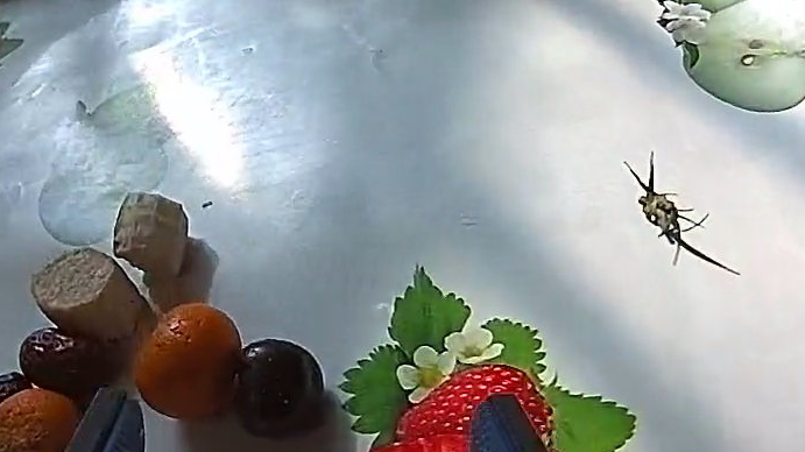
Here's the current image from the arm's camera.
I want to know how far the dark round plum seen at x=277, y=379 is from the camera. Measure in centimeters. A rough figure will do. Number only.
19
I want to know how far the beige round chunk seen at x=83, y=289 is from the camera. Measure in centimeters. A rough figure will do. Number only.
22
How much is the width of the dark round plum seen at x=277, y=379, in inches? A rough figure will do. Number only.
1
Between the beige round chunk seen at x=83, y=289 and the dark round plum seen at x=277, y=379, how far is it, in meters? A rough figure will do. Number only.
0.08
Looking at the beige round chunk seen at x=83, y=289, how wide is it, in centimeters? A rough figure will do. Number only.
3
